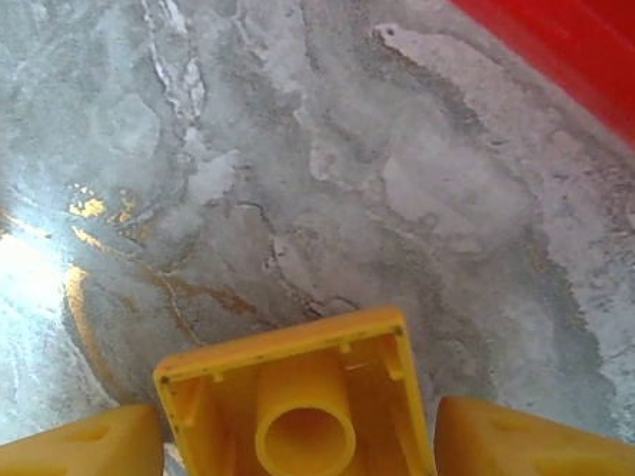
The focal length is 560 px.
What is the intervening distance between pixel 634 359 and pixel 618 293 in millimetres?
13

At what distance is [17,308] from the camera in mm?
89

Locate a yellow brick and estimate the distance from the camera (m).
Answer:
(299, 446), 0.078 m

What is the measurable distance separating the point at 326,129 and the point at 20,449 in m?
0.06

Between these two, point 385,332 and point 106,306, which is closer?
point 385,332

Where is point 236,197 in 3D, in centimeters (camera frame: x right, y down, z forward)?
(-1.3, -0.6, 8.6)

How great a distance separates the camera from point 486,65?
3.25 inches

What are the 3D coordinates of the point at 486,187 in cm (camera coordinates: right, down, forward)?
(2.6, -0.8, 8.8)

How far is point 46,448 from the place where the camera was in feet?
0.24

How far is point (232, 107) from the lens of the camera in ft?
0.27

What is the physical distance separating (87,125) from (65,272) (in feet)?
0.08

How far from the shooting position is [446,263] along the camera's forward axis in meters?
0.09

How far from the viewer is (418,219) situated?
0.292ft

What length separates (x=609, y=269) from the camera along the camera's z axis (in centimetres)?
9.4

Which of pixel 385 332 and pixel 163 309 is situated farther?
pixel 163 309

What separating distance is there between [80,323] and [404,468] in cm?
5.6

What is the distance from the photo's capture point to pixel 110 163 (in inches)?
3.26
